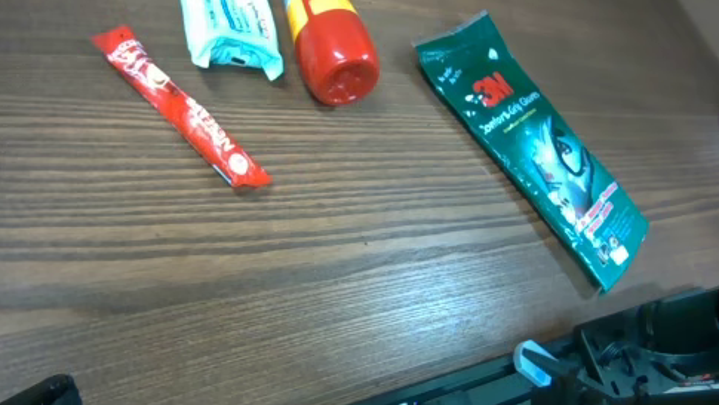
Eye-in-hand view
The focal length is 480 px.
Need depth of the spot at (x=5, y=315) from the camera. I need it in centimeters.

23.6 cm

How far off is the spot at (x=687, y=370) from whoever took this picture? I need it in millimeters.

398 mm

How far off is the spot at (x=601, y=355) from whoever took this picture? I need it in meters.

0.390 m

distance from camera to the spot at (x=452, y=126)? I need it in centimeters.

47.1 cm

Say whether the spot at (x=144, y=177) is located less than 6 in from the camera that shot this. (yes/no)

no

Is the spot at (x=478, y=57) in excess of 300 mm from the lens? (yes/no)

yes

